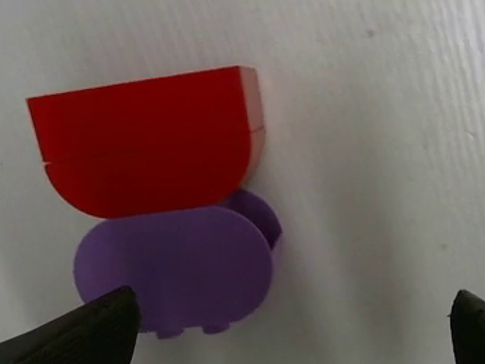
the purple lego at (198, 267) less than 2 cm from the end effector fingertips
No.
